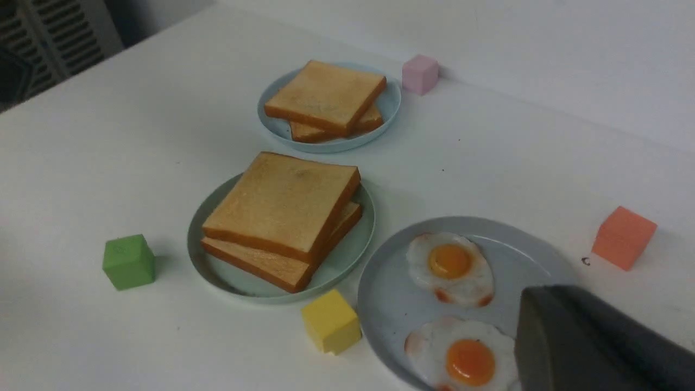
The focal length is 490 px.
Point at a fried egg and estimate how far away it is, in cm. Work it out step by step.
Position in the image: (449, 269)
Edges: (409, 269), (491, 269)
Size in pixels = 491 - 409 = 82 px
Actual size ≈ 7.3 cm
Distance = focal length * actual size / size in pixels = 490 * 7.3 / 82 = 43.6 cm
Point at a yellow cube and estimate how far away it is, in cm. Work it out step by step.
Position in the image: (332, 322)
Edges: (316, 300), (347, 347)
Size in pixels = sqrt((347 - 316)^2 + (347 - 300)^2) = 56 px
Actual size ≈ 4.6 cm
Distance = focal length * actual size / size in pixels = 490 * 4.6 / 56 = 40.2 cm
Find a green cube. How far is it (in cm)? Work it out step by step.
Position in the image: (128, 257)
Edges: (122, 238), (134, 287)
Size in pixels = sqrt((134 - 122)^2 + (287 - 238)^2) = 50 px
Actual size ≈ 4.8 cm
Distance = focal length * actual size / size in pixels = 490 * 4.8 / 50 = 47.0 cm
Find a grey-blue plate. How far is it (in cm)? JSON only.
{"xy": [276, 125], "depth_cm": 62.3}
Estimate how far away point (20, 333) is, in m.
0.45
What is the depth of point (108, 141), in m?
0.65
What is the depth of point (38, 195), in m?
0.58
